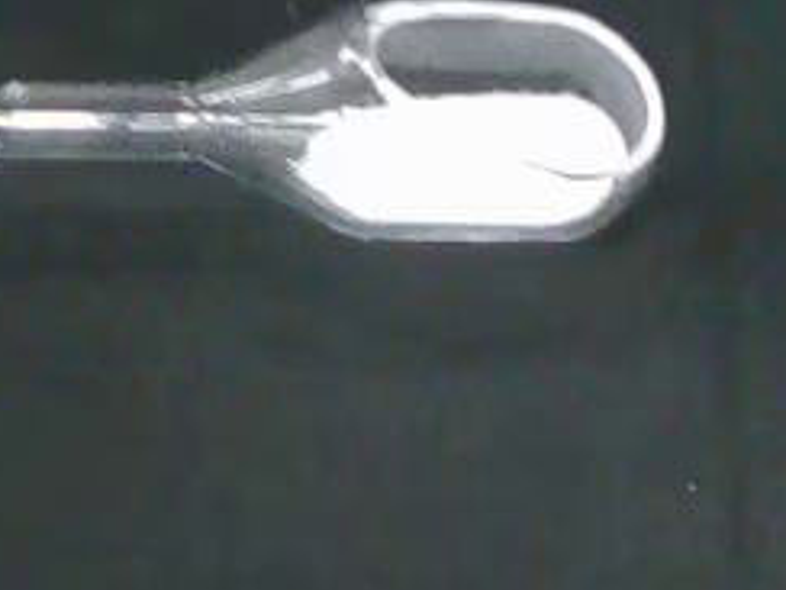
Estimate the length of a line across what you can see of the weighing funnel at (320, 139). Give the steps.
Real size ≈ 3.4 cm
Edges: (320, 24), (320, 220)
Size in the image = 220 − 24 = 196 px
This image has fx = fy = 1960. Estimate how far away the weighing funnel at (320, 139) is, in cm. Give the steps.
Distance = focal length × real size / size in the image = 1960 × 3.4 / 196 = 34.0 cm
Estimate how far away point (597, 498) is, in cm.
28.3
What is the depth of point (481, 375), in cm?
29.6
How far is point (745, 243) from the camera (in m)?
0.30
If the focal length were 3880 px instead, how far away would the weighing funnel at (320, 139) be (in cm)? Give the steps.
Distance = focal length × real size / size in the image = 3880 × 3.4 / 196 = 67.3 cm
